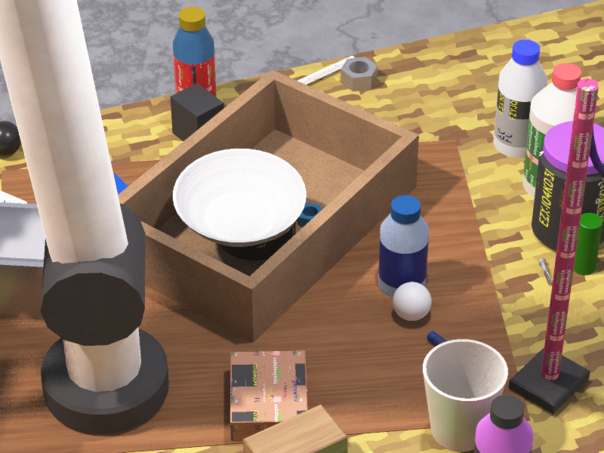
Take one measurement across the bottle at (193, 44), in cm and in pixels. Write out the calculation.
Actual size ~ 8.8 cm
Opposite edges: (192, 6), (195, 83)
Apparent size = sqrt((195 - 192)**2 + (83 - 6)**2) = 77 px
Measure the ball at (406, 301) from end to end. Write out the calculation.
Actual size ~ 3.9 cm
Opposite edges: (392, 301), (431, 301)
Apparent size = 431 - 392 = 39 px
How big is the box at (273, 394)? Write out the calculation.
Actual size ~ 7.4 cm
Opposite edges: (230, 396), (306, 394)
Apparent size = sqrt((306 - 230)**2 + (396 - 394)**2) = 76 px
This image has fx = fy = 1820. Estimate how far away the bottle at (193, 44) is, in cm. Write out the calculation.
Distance from the camera = focal length * actual size / apparent size = 1820 * 8.8 / 77 = 208.0 cm
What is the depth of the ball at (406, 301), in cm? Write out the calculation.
Distance from the camera = focal length * actual size / apparent size = 1820 * 3.9 / 39 = 182.0 cm
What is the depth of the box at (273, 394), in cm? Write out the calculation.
Distance from the camera = focal length * actual size / apparent size = 1820 * 7.4 / 76 = 177.2 cm
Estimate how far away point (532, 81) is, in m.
2.00
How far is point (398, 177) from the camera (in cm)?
197.6
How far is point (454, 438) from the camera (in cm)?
172.2
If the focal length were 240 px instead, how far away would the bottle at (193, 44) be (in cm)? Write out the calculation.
Distance from the camera = focal length * actual size / apparent size = 240 * 8.8 / 77 = 27.4 cm
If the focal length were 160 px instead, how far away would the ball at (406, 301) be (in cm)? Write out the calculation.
Distance from the camera = focal length * actual size / apparent size = 160 * 3.9 / 39 = 16.0 cm
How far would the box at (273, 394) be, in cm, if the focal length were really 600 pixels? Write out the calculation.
Distance from the camera = focal length * actual size / apparent size = 600 * 7.4 / 76 = 58.4 cm
